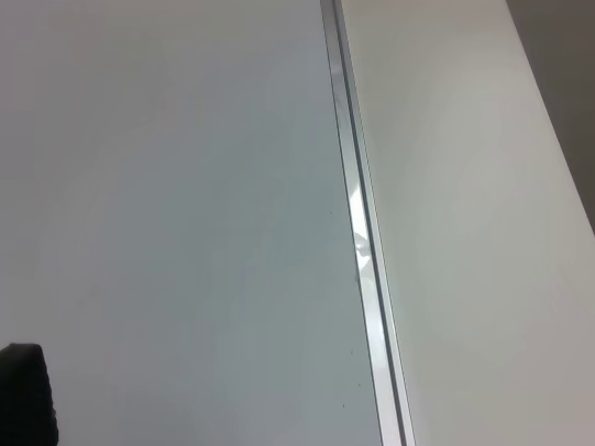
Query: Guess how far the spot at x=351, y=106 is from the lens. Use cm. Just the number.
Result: 60.1
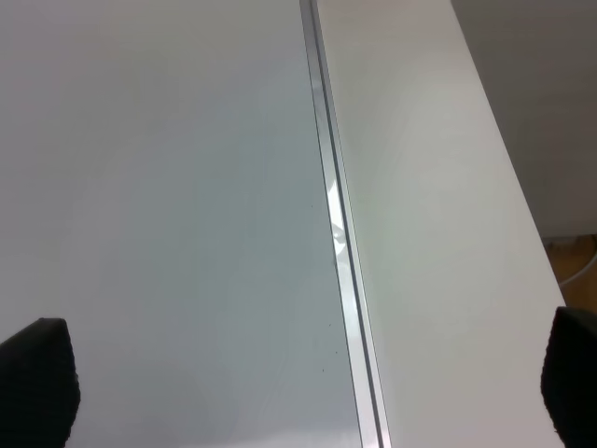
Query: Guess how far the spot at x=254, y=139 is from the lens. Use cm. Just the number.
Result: 57.0
